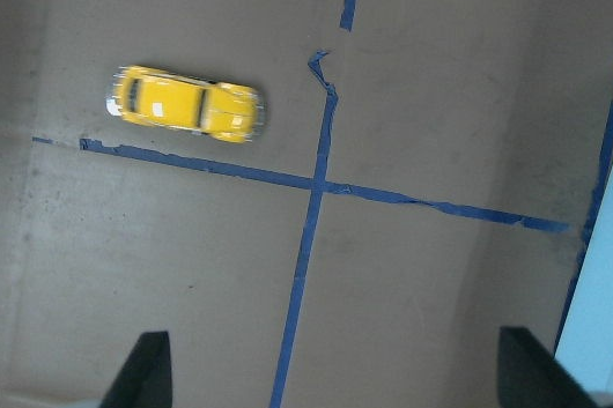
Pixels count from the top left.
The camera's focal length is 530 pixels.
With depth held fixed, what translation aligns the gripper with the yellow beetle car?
13.1 centimetres to the left, 7.4 centimetres up
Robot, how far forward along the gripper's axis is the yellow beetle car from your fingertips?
approximately 29.1 centimetres
